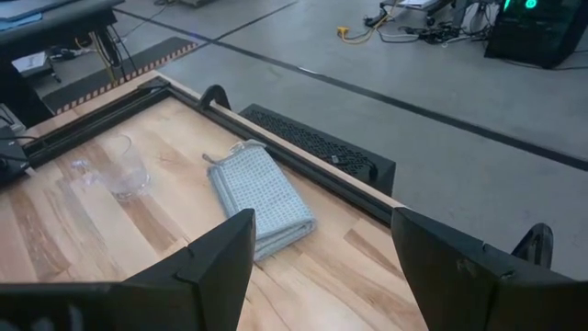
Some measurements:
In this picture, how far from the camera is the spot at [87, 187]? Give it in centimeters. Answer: 52.2 centimeters
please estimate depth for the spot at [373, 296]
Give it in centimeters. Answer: 33.1 centimeters
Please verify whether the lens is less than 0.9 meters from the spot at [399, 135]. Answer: no
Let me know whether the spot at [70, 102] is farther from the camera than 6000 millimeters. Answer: no
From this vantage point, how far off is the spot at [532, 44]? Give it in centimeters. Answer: 208.8 centimeters
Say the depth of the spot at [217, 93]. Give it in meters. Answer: 0.642 meters
